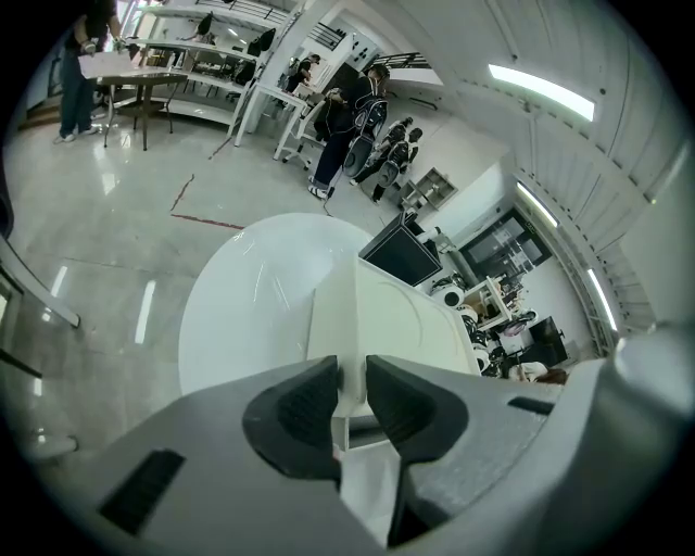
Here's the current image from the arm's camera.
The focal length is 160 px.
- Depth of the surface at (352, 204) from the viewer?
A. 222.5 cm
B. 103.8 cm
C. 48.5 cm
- A
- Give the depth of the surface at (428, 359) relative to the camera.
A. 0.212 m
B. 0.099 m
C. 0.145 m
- C
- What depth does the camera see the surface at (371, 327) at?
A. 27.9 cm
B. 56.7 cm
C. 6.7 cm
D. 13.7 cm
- D
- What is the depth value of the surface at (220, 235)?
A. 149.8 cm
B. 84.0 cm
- B
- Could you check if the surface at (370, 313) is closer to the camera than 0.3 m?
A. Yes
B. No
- A
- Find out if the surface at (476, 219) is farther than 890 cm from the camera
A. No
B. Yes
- A
